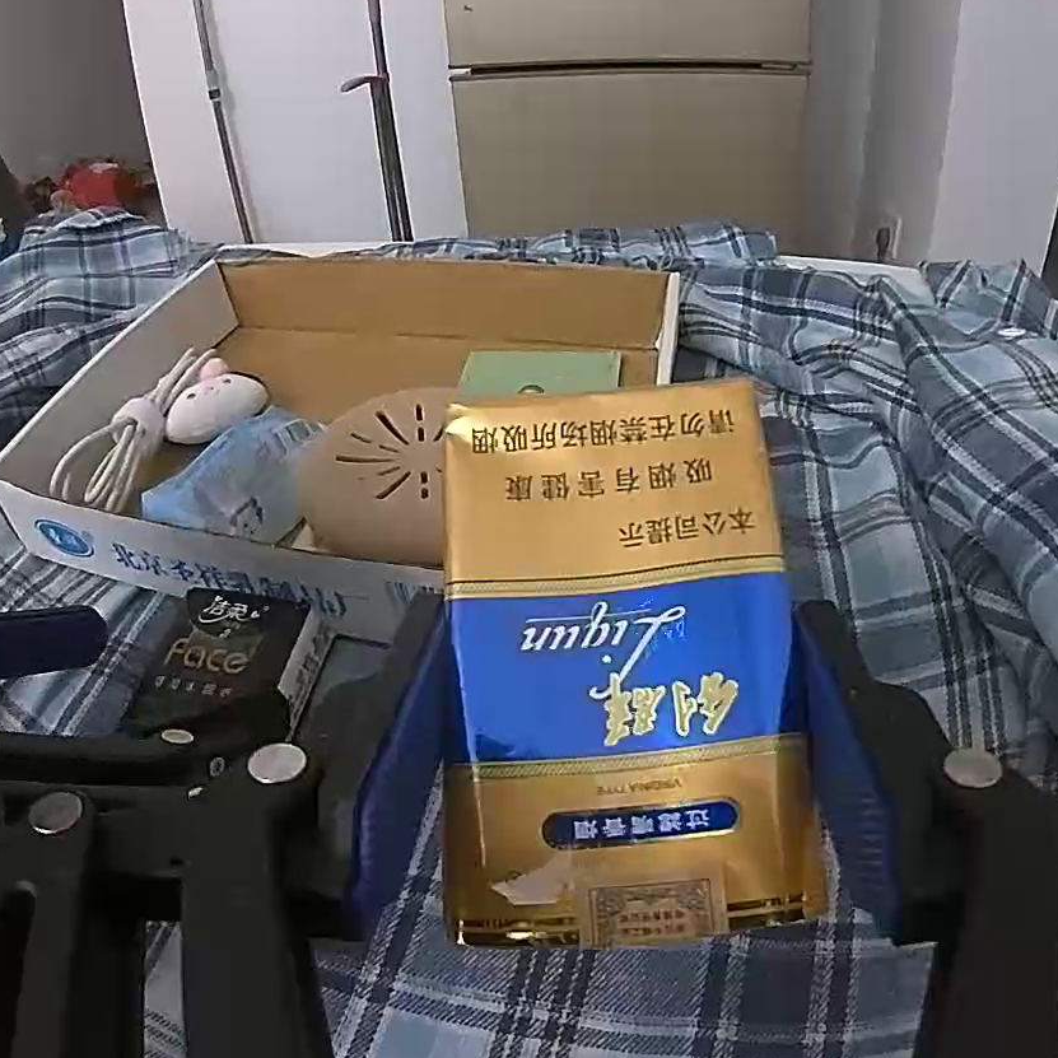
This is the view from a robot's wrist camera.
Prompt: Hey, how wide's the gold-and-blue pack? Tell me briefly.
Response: Just about 4.7 centimetres.

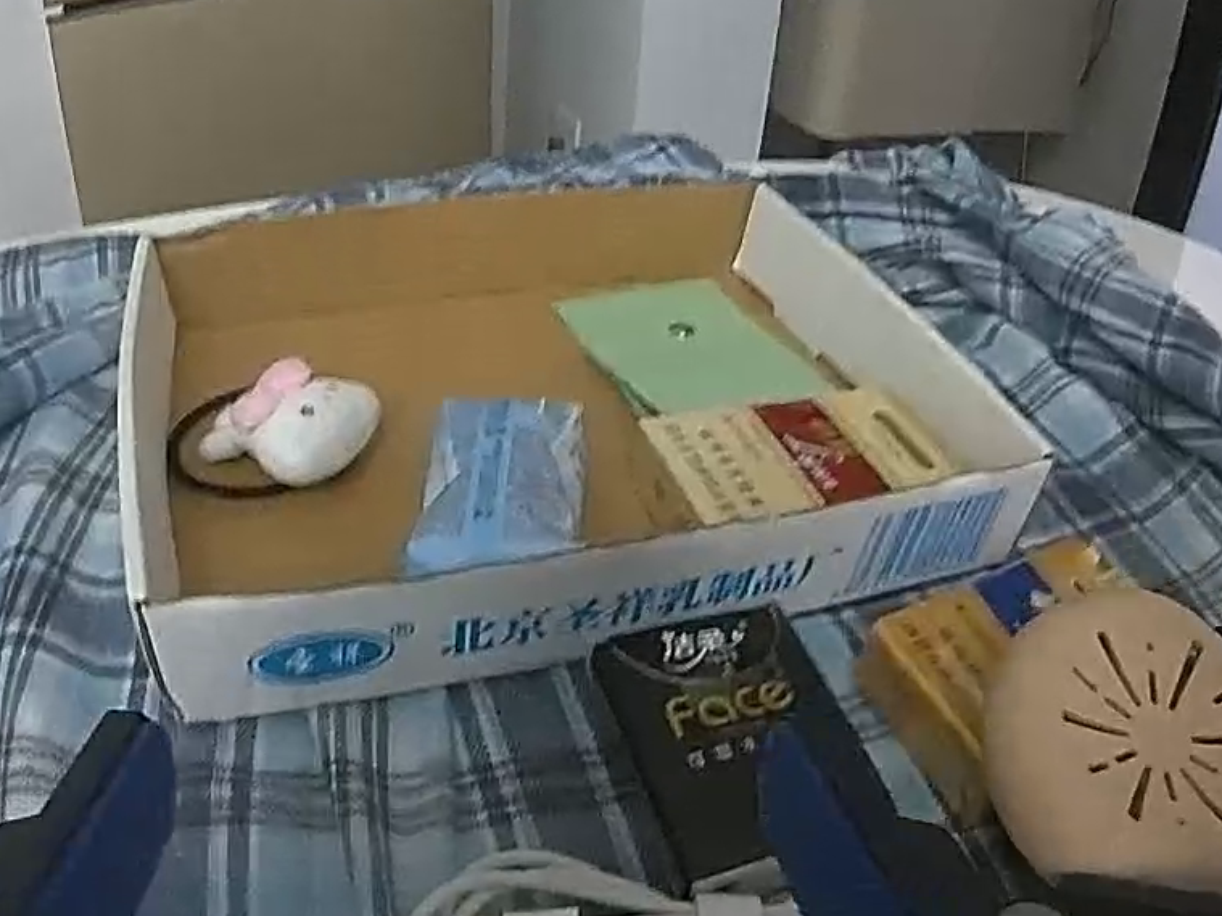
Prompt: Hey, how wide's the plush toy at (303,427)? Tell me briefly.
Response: Just about 4.0 centimetres.

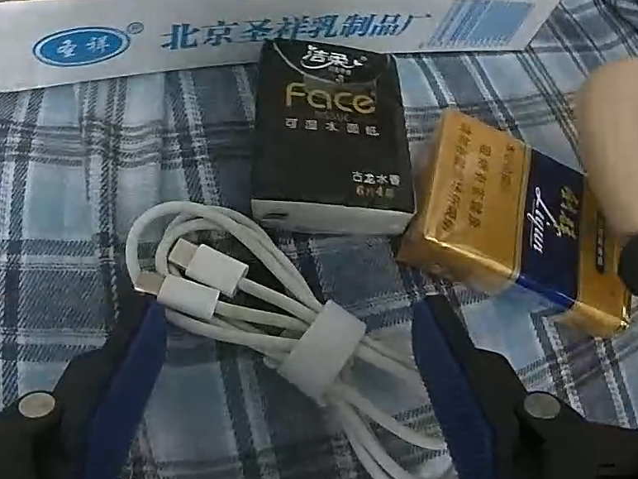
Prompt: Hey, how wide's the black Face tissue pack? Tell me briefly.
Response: Just about 4.7 centimetres.

